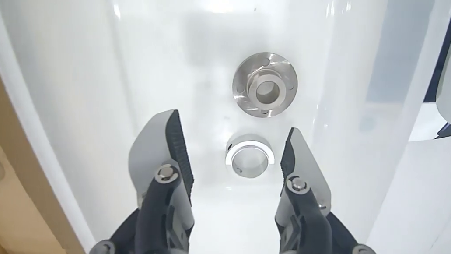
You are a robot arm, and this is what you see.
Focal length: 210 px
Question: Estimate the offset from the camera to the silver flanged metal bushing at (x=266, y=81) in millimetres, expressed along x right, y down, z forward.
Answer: (26, -40, 160)

